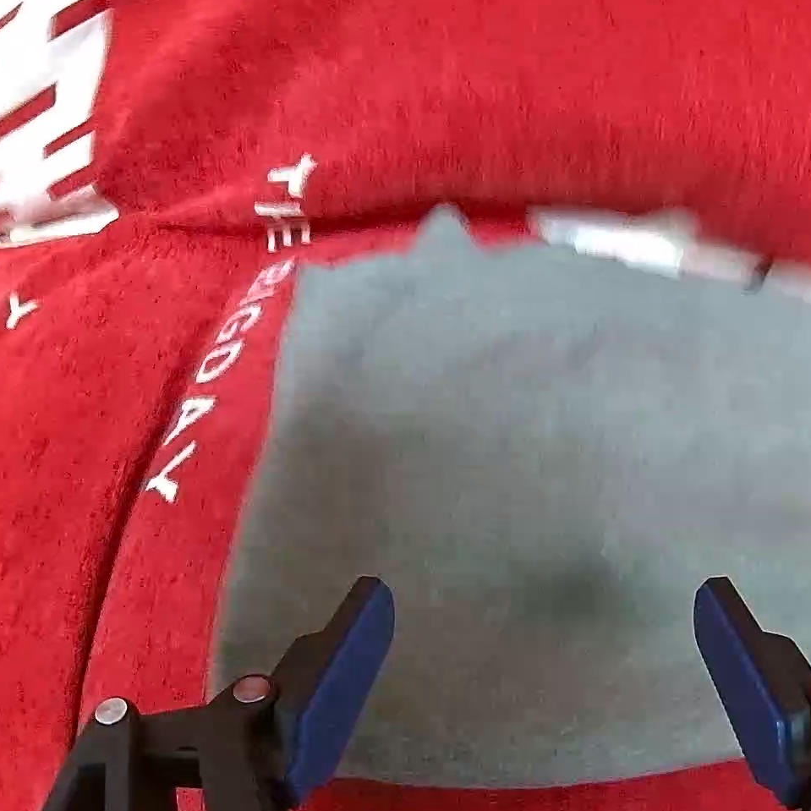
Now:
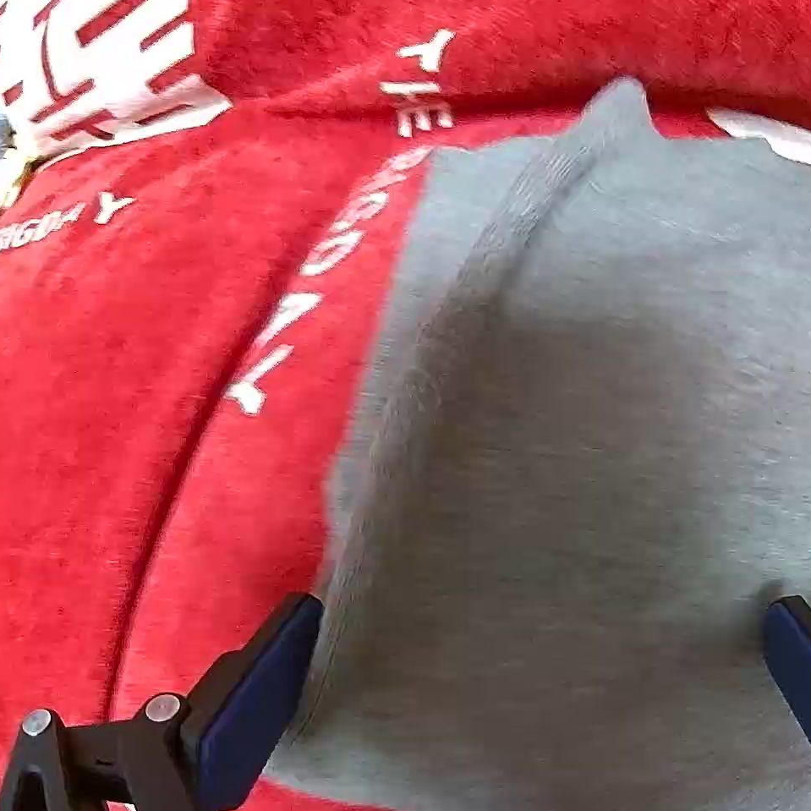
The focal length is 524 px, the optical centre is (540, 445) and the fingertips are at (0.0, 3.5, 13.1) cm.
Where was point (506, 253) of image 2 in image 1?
[365, 358]
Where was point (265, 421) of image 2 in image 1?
[182, 507]
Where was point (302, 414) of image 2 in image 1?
[214, 500]
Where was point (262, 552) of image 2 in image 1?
[197, 614]
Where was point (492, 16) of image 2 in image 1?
[347, 146]
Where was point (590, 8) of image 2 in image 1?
[426, 139]
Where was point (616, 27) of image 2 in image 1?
[447, 155]
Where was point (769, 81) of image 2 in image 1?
[574, 188]
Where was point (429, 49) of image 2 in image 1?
[294, 174]
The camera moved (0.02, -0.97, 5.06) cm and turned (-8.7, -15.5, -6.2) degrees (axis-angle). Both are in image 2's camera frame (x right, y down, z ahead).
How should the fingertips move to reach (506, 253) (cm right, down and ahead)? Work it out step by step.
Same point in image 1: (365, 358)
Lens distortion: too large to triangulate
Depth by eye: about 16.1 cm
Right of the camera: about -1.1 cm
Down from the camera: about -6.2 cm
From the fingertips = (right, down, depth) - fingertips = (-1.1, -6.2, 16.1) - (0.0, 3.5, 13.1) = (-1.1, -9.7, 3.0) cm
Between the fingers? no
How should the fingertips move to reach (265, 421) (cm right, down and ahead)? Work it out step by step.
Same point in image 1: (182, 507)
Lens distortion: too large to triangulate
Depth by eye: about 16.5 cm
Right of the camera: about -9.6 cm
Down from the camera: about -0.8 cm
From the fingertips = (right, down, depth) - fingertips = (-9.6, -0.8, 16.5) - (0.0, 3.5, 13.1) = (-9.6, -4.3, 3.4) cm
Between the fingers? no
